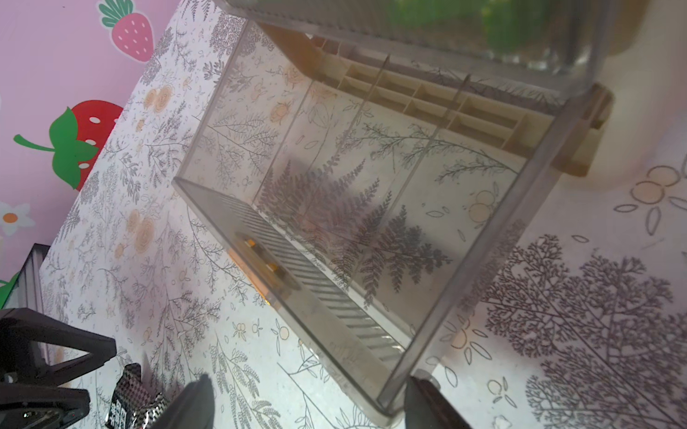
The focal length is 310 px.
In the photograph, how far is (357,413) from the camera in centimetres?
17.2

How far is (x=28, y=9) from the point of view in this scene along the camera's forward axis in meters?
0.383

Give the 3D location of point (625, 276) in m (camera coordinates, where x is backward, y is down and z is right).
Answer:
(-0.141, 0.024, 0.112)

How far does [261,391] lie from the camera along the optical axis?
0.668ft

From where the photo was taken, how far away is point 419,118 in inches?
8.06

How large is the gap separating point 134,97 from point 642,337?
1.906 ft

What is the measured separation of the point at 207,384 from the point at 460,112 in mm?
183

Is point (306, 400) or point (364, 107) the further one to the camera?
point (364, 107)

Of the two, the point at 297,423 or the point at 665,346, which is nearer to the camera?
the point at 665,346

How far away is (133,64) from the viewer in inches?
19.57

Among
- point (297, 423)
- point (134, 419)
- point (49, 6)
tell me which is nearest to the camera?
point (297, 423)

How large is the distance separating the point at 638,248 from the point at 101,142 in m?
0.682

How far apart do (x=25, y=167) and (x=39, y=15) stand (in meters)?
0.219

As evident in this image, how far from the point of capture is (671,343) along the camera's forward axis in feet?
0.426

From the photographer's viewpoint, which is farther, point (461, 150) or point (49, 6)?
point (49, 6)

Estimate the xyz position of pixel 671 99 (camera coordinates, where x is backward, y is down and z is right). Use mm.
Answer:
(-110, -32, 99)

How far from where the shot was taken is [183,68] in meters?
0.390

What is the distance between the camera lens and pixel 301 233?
226 millimetres

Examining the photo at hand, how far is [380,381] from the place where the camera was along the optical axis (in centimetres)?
10.6

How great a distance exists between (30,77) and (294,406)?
57.4cm

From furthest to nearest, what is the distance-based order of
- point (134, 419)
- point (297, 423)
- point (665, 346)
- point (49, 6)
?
1. point (49, 6)
2. point (134, 419)
3. point (297, 423)
4. point (665, 346)

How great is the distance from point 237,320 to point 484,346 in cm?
16.8

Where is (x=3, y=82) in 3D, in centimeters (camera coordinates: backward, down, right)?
(-39.3, -17.7, -49.2)
